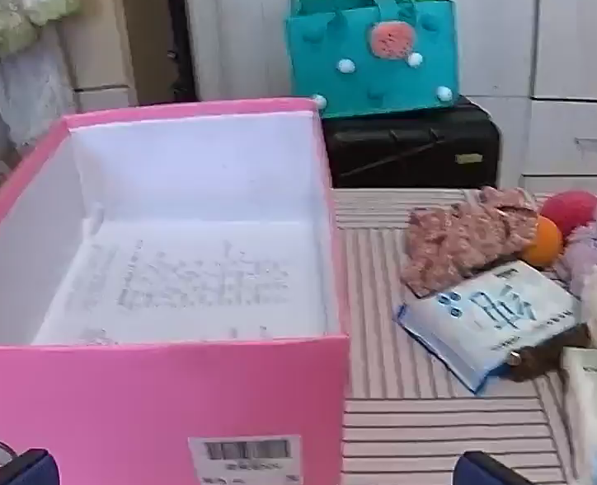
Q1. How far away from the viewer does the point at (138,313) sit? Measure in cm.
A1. 42.3

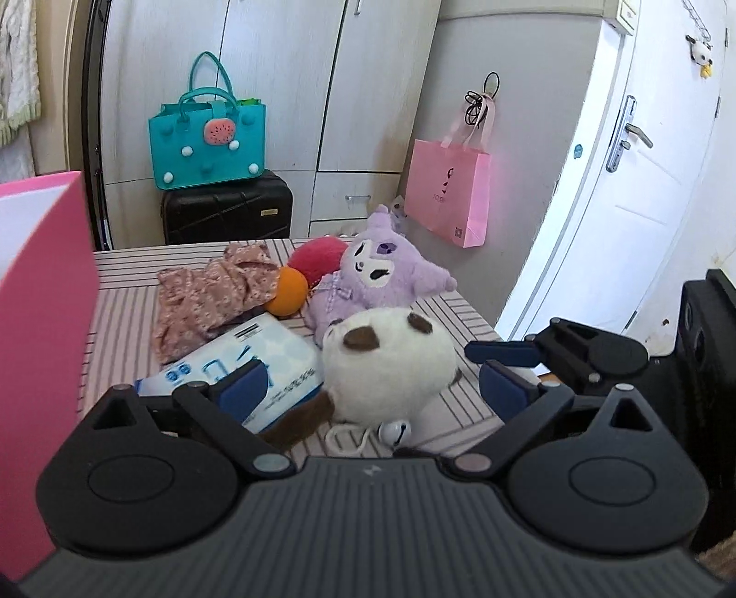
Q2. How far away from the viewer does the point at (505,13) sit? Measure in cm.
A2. 71.1

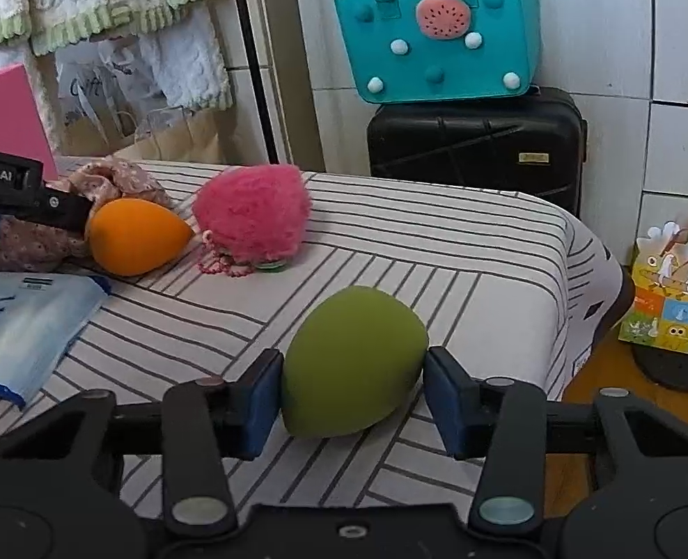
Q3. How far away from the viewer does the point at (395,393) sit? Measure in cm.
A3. 13.8

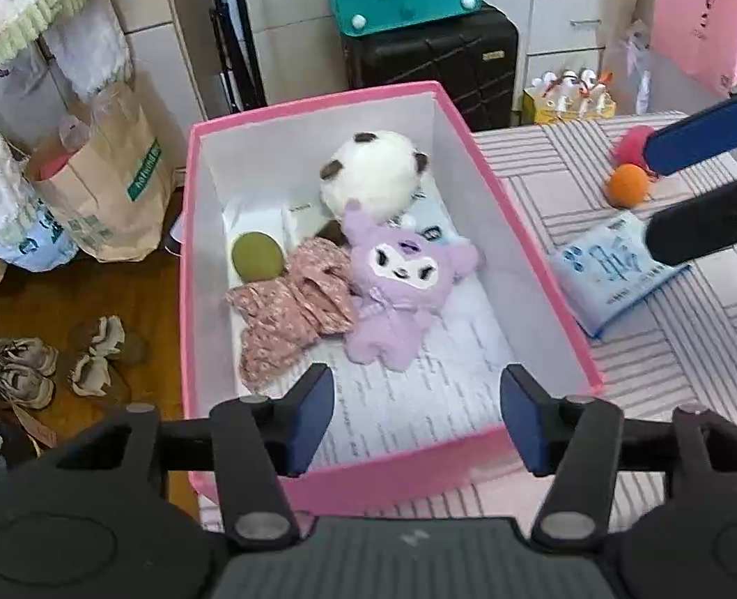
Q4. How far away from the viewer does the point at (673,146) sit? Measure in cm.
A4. 16.4

